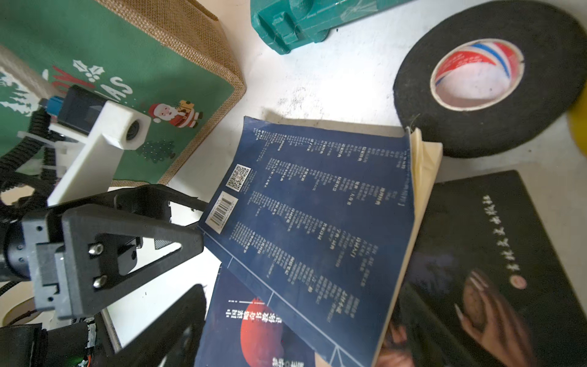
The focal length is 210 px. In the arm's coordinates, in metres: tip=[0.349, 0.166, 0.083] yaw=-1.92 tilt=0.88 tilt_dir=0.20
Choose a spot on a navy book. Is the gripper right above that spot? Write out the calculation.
Navy book: at (247, 338)
Spot straight below the gripper: (329, 283)
Gap right in the image ≈ -0.064 m
Gap up in the image ≈ -0.040 m
Image right, in the arm's axes = (cos(yaw), sin(yaw)) = (cos(-1.92), sin(-1.92)) = (-0.342, -0.940)
Image up, in the arm's axes = (-sin(yaw), cos(yaw)) = (0.940, -0.342)
Move = gap right × image right + gap up × image up = -0.064 × (-0.342, -0.940) + (-0.040) × (0.940, -0.342) = (-0.016, 0.074) m
New position = tip + move = (0.349, 0.166) + (-0.016, 0.074) = (0.333, 0.240) m
Length of the move = √((-0.016)² + 0.074²) = 0.076 m
Lined up (within 0.02 m)? 0.076 ≥ 0.02, so no
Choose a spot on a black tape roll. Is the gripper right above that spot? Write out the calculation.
Black tape roll: at (480, 133)
Spot straight below the gripper: (329, 283)
Gap right in the image ≈ 0.085 m
Gap up in the image ≈ 0.080 m
Image right, in the arm's axes = (cos(yaw), sin(yaw)) = (cos(-1.92), sin(-1.92)) = (-0.342, -0.940)
Image up, in the arm's axes = (-sin(yaw), cos(yaw)) = (0.940, -0.342)
Move = gap right × image right + gap up × image up = 0.085 × (-0.342, -0.940) + 0.080 × (0.940, -0.342) = (0.046, -0.107) m
New position = tip + move = (0.349, 0.166) + (0.046, -0.107) = (0.395, 0.059) m
Length of the move = √(0.046² + (-0.107)²) = 0.116 m
Lined up (within 0.02 m)? 0.116 ≥ 0.02, so no
